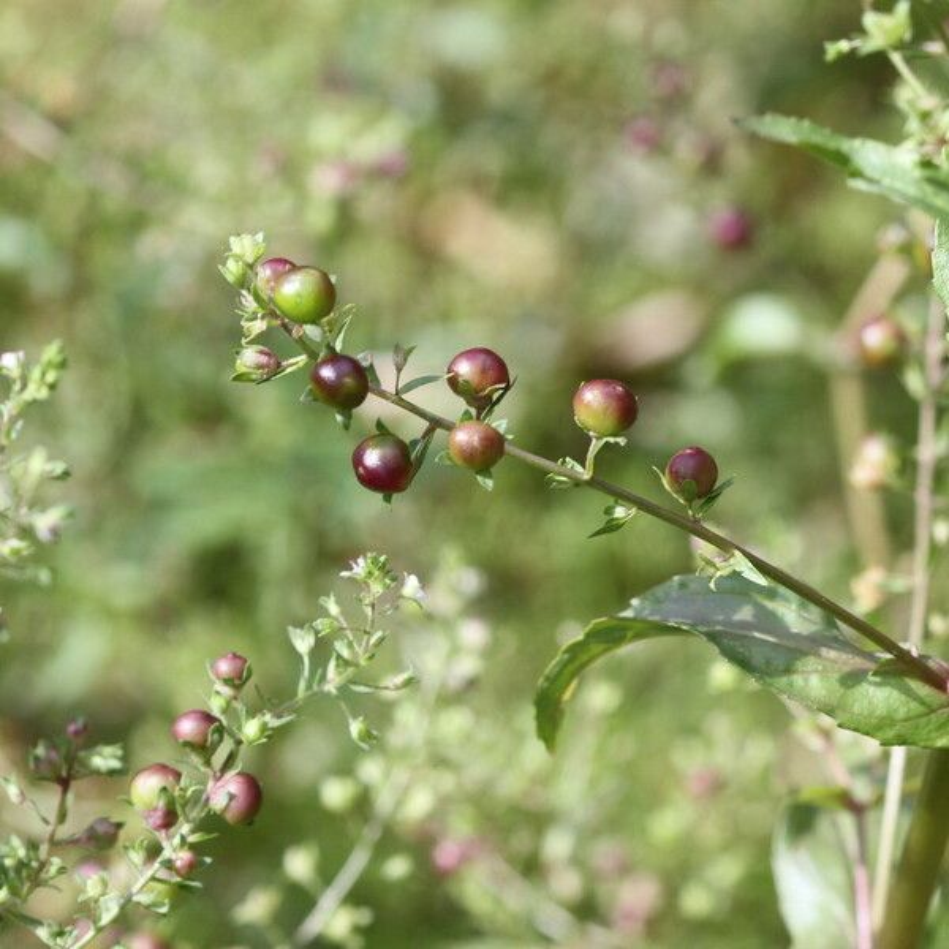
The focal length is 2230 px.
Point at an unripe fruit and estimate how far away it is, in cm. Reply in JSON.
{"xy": [604, 407], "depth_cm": 16.0}
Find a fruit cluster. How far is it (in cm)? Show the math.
Pixel: (461, 375)
Opposite edges: (228, 276), (712, 494)
Apparent size = sqrt((712 - 228)^2 + (494 - 276)^2) = 531 px
Physical size: about 3.8 cm
Depth = focal length * physical size / apparent size = 2230 * 3.8 / 531 = 16.0 cm
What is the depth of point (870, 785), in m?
0.217
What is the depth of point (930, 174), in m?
0.173
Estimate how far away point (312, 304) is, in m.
0.155
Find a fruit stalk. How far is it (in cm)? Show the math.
Pixel: (696, 532)
Opposite edges: (374, 385), (943, 679)
Apparent size = sqrt((943 - 374)^2 + (679 - 385)^2) = 640 px
Physical size: about 4.7 cm
Depth = focal length * physical size / apparent size = 2230 * 4.7 / 640 = 16.4 cm
